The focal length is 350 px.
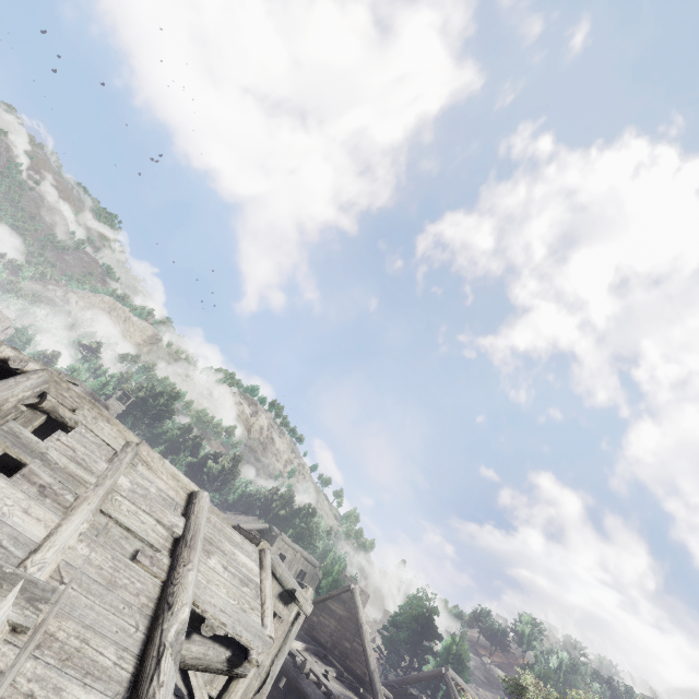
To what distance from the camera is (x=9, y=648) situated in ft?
12.7

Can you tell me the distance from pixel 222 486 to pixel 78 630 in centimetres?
6956

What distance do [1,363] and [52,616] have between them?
233 inches

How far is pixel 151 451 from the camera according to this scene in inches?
340

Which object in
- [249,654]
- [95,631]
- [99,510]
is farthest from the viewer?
[249,654]

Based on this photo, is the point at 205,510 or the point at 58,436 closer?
the point at 58,436

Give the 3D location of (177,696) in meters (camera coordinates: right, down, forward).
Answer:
(-3.43, 6.92, 6.98)

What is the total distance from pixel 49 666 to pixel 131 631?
3.89ft

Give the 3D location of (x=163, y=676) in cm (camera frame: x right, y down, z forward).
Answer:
(-246, 433, 462)

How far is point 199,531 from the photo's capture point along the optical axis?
7.58 meters

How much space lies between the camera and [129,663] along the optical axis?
474cm

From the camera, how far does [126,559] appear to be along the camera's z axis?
5941 mm

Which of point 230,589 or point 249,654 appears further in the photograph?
point 230,589

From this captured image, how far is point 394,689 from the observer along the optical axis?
883 inches

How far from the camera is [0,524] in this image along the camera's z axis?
15.6 ft

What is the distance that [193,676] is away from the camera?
7.98m

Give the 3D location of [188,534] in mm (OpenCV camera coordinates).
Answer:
(-3392, 3898, 7359)

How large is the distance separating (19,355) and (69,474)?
10.9 ft

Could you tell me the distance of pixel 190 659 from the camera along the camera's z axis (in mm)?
6387

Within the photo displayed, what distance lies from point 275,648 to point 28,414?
9168 millimetres

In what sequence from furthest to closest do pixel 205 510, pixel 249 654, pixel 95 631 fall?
pixel 205 510
pixel 249 654
pixel 95 631

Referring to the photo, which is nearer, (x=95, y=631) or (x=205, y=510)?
(x=95, y=631)

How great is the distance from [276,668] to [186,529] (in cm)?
532
